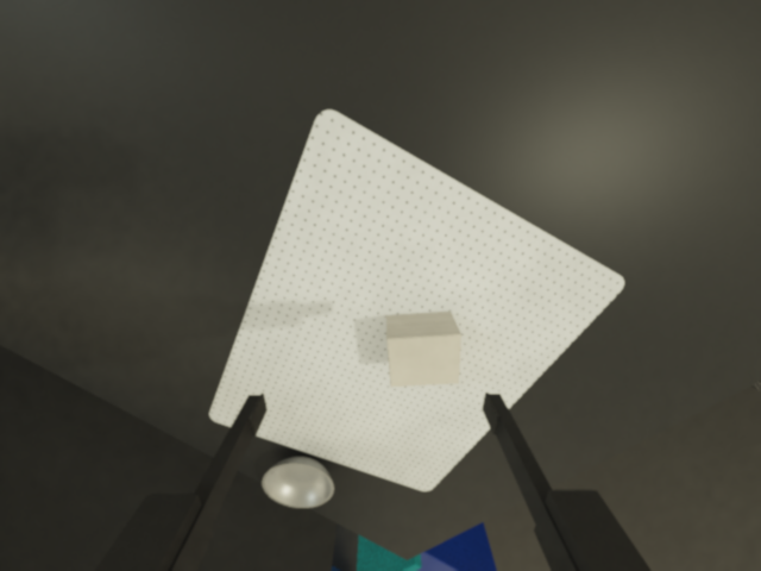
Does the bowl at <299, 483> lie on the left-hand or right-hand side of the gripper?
left
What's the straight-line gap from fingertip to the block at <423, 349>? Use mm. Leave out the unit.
101
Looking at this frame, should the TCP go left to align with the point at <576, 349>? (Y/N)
N
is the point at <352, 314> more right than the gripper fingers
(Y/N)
N
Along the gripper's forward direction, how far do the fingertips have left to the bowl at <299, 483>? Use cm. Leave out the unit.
12.6
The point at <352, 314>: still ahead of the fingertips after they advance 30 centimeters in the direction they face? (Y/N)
N
